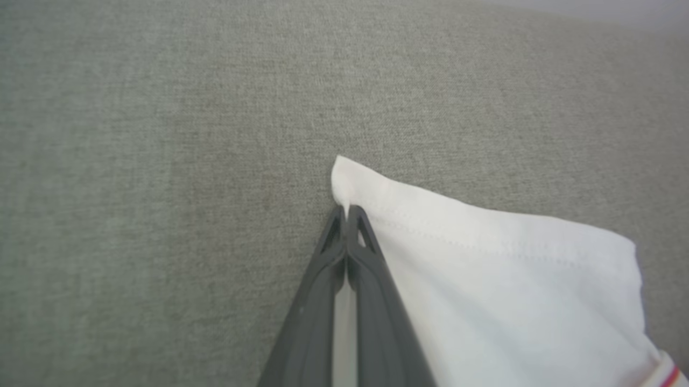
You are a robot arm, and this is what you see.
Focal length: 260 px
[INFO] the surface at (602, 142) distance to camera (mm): 140
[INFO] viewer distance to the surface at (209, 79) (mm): 116
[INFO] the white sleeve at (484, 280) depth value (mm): 104
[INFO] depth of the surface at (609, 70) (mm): 166
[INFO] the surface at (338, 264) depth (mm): 77
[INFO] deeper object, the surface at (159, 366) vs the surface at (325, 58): surface at (325, 58)
